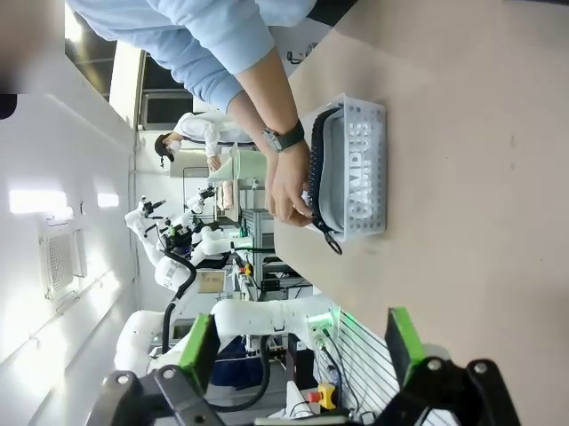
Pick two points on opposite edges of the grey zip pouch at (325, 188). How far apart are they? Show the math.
Real span: about 19.7 cm
Endpoints: (325, 111), (325, 240)
Apparent span = 240 - 111 = 129 px
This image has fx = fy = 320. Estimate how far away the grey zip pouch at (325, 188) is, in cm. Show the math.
Distance from the camera = focal length * real span / apparent span = 320 * 19.7 / 129 = 48.9 cm
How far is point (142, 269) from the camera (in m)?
5.286
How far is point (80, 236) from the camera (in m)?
2.937
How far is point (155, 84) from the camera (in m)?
5.640
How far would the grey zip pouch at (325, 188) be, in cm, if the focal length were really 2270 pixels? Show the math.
Distance from the camera = focal length * real span / apparent span = 2270 * 19.7 / 129 = 346.7 cm
